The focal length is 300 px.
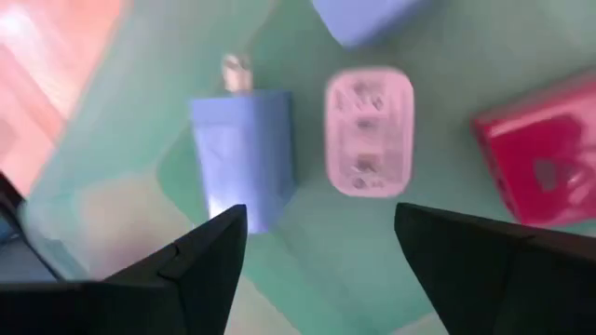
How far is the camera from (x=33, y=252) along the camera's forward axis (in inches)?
9.86

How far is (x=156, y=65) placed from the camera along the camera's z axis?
168mm

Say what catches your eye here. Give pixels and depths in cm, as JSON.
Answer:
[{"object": "pink block", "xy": [369, 144], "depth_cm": 9.8}, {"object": "red block", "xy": [539, 163], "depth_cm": 10.2}, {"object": "lilac-blue block", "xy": [244, 163], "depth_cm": 11.6}]

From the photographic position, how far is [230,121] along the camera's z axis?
0.369 ft

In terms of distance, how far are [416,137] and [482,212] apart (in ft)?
0.153

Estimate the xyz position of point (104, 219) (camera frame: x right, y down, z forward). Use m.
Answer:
(-0.140, 0.038, 0.219)

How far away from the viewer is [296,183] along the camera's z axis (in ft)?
0.537

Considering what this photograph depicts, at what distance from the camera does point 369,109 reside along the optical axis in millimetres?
95

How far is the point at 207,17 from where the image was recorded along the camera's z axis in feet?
0.497

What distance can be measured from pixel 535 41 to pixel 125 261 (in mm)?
275

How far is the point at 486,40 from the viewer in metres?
0.120

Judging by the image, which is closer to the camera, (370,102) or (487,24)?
(370,102)

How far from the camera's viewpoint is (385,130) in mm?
96

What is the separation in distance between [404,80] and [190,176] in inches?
5.45

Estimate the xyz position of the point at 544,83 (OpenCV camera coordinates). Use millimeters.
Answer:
(98, -33, 119)

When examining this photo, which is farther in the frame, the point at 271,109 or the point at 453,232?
the point at 271,109

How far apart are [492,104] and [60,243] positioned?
1.027 ft

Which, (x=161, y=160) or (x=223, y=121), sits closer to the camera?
(x=223, y=121)
